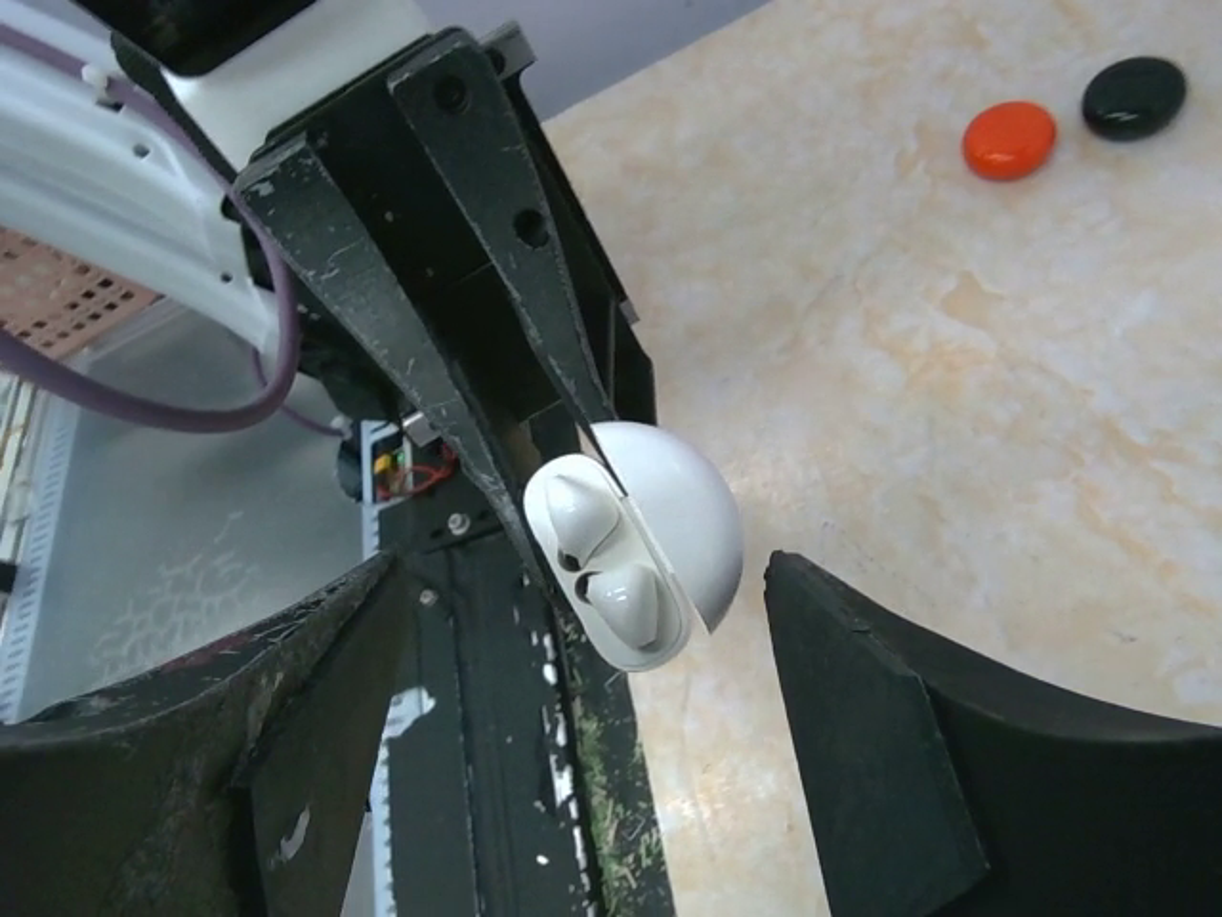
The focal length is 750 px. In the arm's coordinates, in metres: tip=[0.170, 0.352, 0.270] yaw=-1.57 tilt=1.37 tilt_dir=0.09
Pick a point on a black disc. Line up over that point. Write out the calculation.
Black disc: pixel (1135, 96)
Spot straight below the gripper: (597, 570)
Offset right in the image: about 0.225 m
Offset up in the image: about 0.314 m
Image right, in the arm's axes = (cos(yaw), sin(yaw)) = (cos(-1.57), sin(-1.57)) = (0.001, -1.000)
Image up, in the arm's axes = (-sin(yaw), cos(yaw)) = (1.000, 0.001)
Move = offset right * image right + offset up * image up = 0.225 * (0.001, -1.000) + 0.314 * (1.000, 0.001) = (0.314, -0.225) m
Target = tip + move = (0.170, 0.352) + (0.314, -0.225) = (0.484, 0.127) m
Length of the move = sqrt(0.314^2 + (-0.225)^2) = 0.386 m
Already lined up (within 0.02 m)? 0.386 >= 0.02, so no
